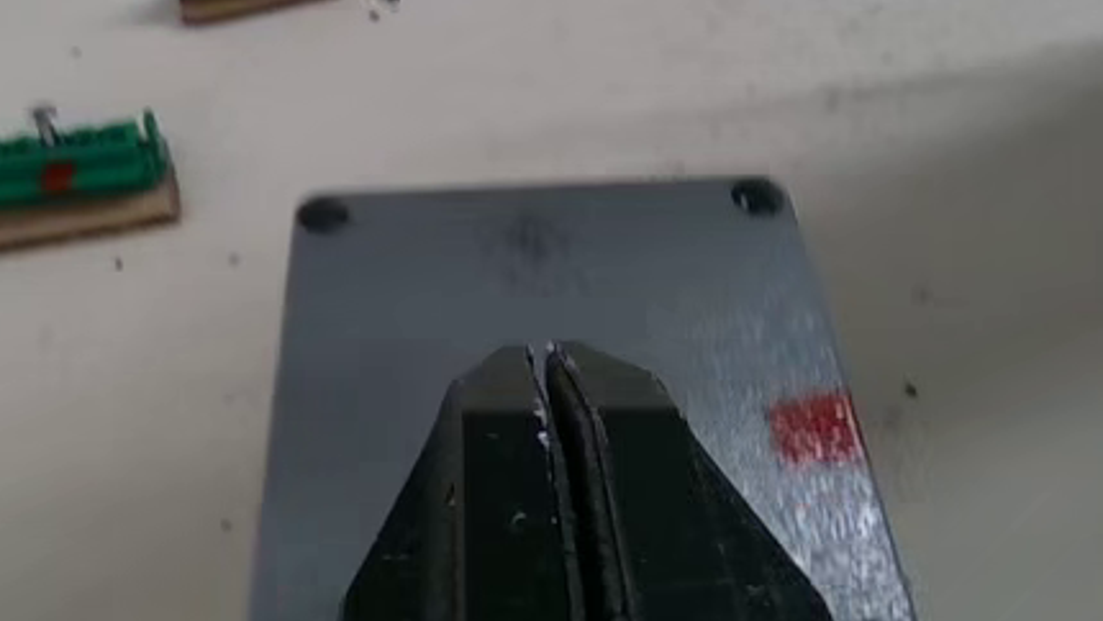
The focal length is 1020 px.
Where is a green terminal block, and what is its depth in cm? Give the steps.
Position in the image: (119, 157)
Opposite edges: (45, 108), (57, 204)
Size in the image = sqrt((57 - 45)^2 + (204 - 108)^2) = 97 px
Physical size: about 2.1 cm
Depth = focal length * physical size / size in the image = 1020 * 2.1 / 97 = 22.1 cm
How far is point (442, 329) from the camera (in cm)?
13.1
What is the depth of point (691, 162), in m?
0.23
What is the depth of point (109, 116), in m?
0.25
